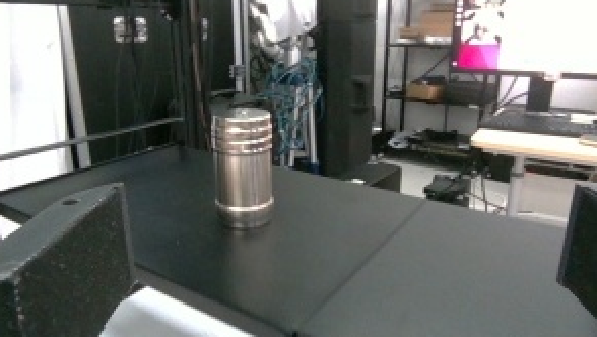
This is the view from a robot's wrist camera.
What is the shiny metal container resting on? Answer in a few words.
On the black table
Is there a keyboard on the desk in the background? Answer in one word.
Yes
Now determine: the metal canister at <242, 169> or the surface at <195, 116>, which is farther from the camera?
Of the two, the metal canister at <242, 169> and the surface at <195, 116>, the farther is the surface at <195, 116>.
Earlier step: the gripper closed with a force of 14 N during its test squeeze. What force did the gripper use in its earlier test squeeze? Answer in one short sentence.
The gripper used a force of 14 N.
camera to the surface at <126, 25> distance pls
The distance from the camera to the surface at <126, 25> is 1976mm.
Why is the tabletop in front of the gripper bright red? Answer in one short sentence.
The tabletop is black, not bright red.
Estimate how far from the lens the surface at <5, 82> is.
Along the camera's viewing axis, the surface at <5, 82> is 1604mm out.
